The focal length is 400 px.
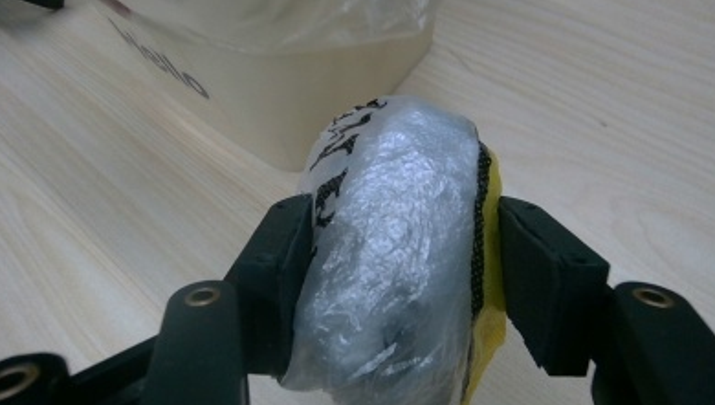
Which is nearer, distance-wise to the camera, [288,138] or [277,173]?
[288,138]

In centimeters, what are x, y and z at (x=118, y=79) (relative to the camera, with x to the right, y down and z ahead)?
(-15.7, -8.1, 26.3)

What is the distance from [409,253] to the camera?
7.4 cm

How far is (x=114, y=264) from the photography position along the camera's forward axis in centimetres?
20.5

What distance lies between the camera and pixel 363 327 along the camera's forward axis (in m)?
0.069

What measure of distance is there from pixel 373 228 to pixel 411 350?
0.076 feet

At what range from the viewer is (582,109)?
0.731 feet

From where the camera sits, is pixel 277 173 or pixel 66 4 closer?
pixel 277 173

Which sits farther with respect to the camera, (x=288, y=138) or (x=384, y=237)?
(x=288, y=138)

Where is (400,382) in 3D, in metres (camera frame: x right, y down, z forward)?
(0.008, 0.031, 0.070)

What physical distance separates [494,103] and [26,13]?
1.133 feet

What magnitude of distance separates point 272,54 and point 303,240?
83 millimetres

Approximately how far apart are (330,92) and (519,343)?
0.138 meters

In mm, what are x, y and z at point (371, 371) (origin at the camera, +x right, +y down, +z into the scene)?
(2, 29, 68)

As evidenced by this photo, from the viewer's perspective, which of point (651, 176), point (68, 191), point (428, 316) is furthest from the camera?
point (68, 191)

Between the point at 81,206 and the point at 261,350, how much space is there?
7.89 inches

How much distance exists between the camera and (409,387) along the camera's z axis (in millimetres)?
71

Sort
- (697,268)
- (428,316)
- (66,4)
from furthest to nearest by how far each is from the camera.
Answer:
(66,4)
(697,268)
(428,316)

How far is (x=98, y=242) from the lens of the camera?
21.1 cm

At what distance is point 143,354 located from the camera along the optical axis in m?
0.067

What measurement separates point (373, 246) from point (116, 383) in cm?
4.7

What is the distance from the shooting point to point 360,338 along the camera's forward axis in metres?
0.069

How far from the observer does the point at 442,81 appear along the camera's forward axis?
0.787 ft
